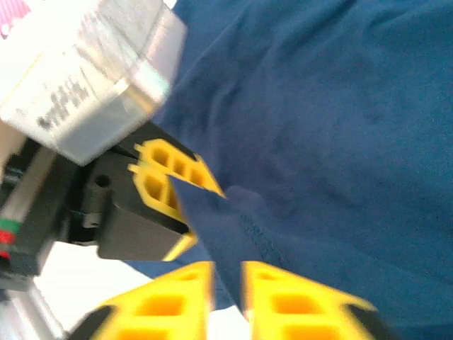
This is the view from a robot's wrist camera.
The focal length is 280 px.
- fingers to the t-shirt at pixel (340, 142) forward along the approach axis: 0.13 meters
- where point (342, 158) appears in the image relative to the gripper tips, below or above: Above
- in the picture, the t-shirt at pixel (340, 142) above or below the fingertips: Above
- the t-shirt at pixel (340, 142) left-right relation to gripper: Right
